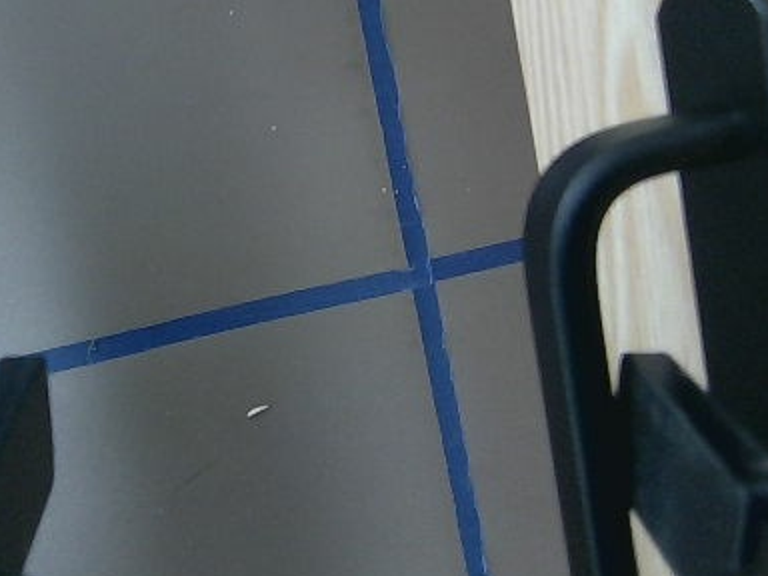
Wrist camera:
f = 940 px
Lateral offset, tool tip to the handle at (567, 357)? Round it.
3 centimetres to the right or so.
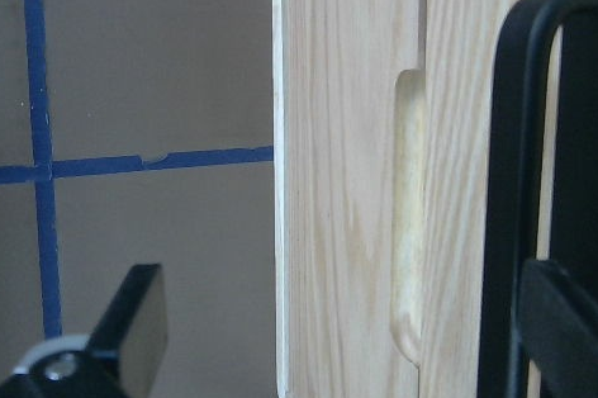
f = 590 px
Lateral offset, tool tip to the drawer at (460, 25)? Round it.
4 centimetres to the right or so.
